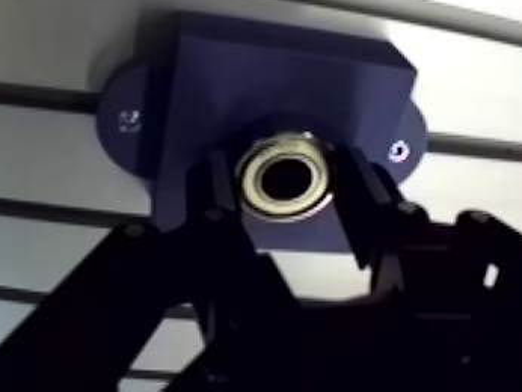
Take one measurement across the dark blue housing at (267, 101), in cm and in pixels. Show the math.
Physical span ~ 10.4 cm
Edge pixels: (99, 137), (413, 70)
Span in pixels = sqrt((413 - 99)**2 + (137 - 70)**2) = 321 px
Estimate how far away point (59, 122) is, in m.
0.202
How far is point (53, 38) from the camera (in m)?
0.187
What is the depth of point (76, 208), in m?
0.225
